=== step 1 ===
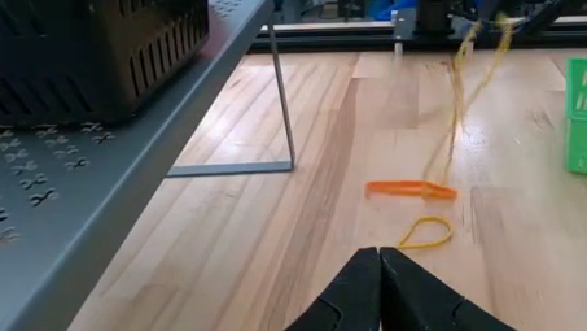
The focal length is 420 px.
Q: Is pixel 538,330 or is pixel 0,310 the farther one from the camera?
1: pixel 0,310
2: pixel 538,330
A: 2
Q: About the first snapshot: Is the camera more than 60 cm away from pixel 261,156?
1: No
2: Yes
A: 1
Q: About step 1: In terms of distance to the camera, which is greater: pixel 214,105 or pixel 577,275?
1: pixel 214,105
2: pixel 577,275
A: 1
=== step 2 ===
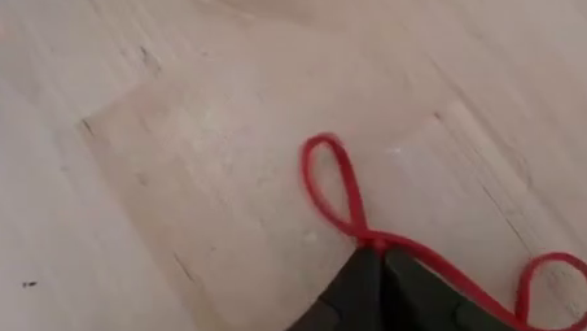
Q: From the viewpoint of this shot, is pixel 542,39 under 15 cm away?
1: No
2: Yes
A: 2
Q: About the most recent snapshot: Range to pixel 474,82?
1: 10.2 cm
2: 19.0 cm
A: 1
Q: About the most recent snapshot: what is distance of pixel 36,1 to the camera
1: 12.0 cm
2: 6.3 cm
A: 1
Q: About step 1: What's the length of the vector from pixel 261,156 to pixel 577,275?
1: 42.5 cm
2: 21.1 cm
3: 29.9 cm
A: 3
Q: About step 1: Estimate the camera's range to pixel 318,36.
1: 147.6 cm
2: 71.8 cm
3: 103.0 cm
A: 2
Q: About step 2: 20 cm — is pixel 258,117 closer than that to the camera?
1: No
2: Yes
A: 2
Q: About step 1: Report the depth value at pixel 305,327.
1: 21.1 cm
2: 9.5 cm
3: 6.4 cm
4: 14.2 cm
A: 3
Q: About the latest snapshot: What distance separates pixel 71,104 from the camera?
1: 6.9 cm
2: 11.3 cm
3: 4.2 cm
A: 2
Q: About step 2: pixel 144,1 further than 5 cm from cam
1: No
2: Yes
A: 2
